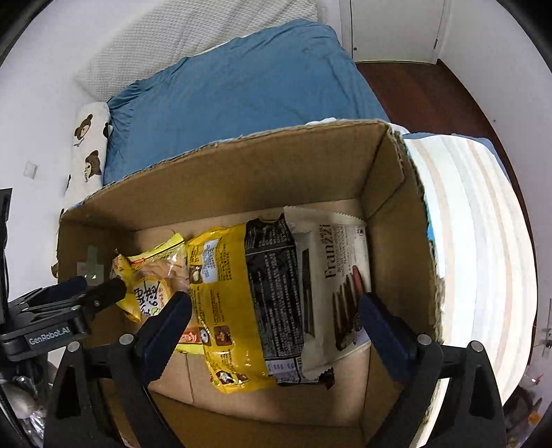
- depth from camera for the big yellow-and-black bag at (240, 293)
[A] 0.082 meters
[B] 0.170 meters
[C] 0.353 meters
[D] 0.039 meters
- B
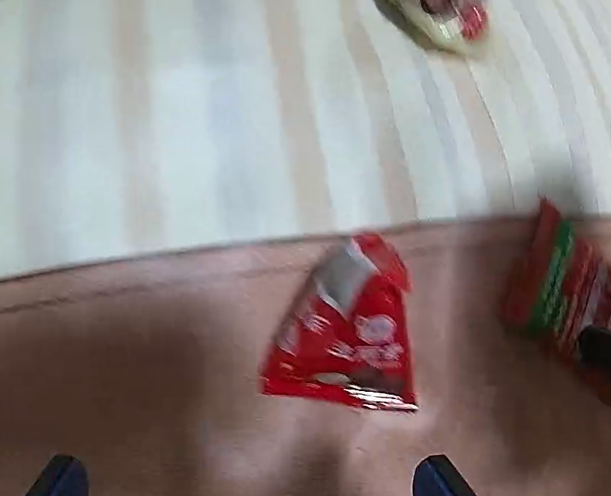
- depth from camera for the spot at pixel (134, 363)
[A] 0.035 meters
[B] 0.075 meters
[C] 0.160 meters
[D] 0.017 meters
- C
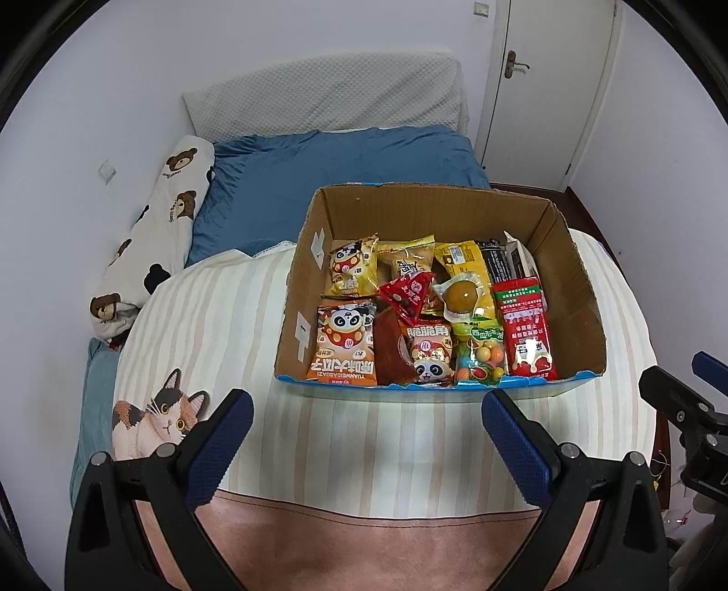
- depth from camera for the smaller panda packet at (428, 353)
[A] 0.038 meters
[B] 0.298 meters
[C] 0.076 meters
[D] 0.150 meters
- B
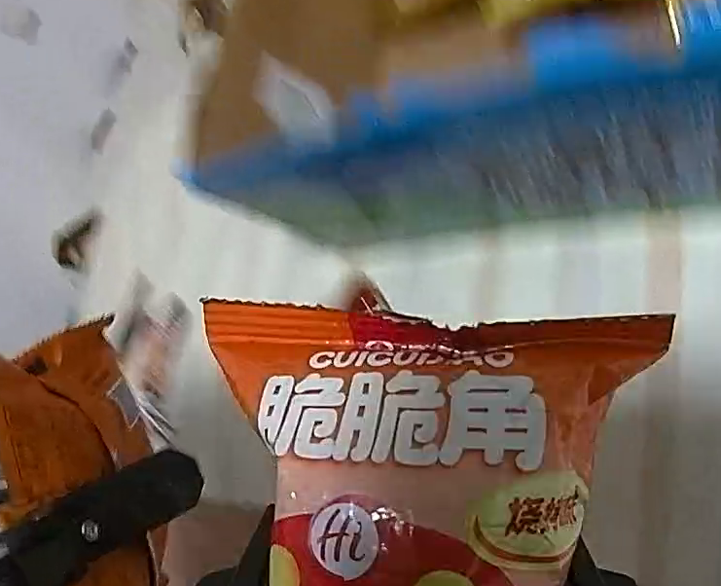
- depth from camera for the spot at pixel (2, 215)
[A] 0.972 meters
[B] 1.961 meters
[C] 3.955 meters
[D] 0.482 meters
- A
